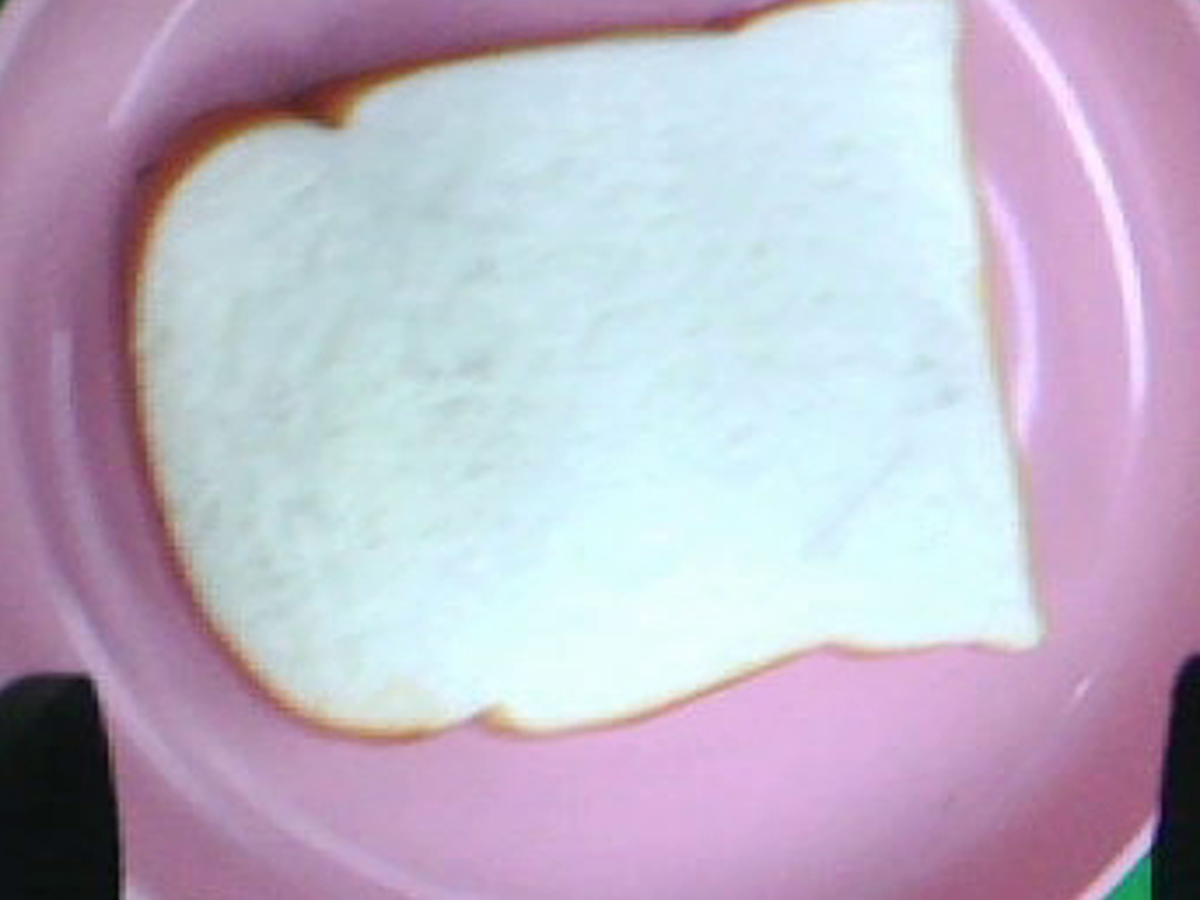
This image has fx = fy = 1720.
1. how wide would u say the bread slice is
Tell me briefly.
Roughly 124 mm.
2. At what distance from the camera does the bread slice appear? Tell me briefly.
243 mm, roughly.
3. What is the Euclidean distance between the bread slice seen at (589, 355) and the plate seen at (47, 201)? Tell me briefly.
Estimated: 76 mm.
